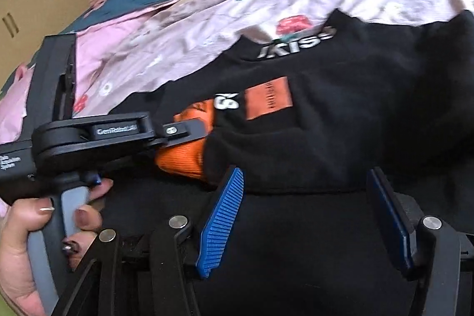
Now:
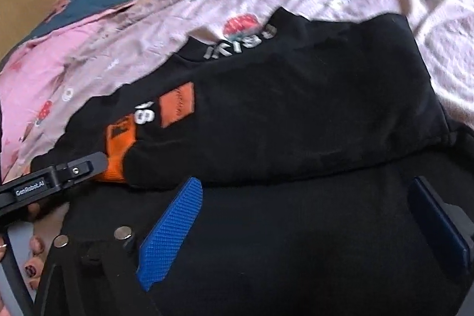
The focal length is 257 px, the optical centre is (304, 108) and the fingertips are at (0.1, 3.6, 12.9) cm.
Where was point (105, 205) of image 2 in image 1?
[158, 203]
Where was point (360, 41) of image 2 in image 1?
[422, 43]
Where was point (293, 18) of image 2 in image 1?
[350, 20]
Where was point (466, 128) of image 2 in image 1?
out of view
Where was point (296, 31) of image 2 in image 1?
[355, 33]
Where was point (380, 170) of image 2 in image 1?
[450, 174]
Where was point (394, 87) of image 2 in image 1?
[461, 91]
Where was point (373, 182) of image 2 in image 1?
[442, 189]
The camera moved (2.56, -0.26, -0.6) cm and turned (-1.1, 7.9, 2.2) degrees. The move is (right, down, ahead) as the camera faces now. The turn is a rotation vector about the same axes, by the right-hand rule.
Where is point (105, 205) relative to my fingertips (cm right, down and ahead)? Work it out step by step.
In image 1: (158, 203)
Lens distortion: too large to triangulate
Estimated depth ~ 18.0 cm
Right of the camera ~ -19.4 cm
Down from the camera ~ 9.5 cm
Offset = (right, down, depth) - fingertips = (-19.4, 9.5, 18.0) - (0.1, 3.6, 12.9) = (-19.5, 5.9, 5.1) cm
Is that point where the fingertips would close? no
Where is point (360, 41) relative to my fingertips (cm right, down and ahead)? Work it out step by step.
In image 1: (422, 43)
Lens distortion: too large to triangulate
Estimated depth ~ 24.3 cm
Right of the camera ~ 5.5 cm
Down from the camera ~ -6.7 cm
Offset = (right, down, depth) - fingertips = (5.5, -6.7, 24.3) - (0.1, 3.6, 12.9) = (5.4, -10.3, 11.4) cm
Is that point where the fingertips would close? no
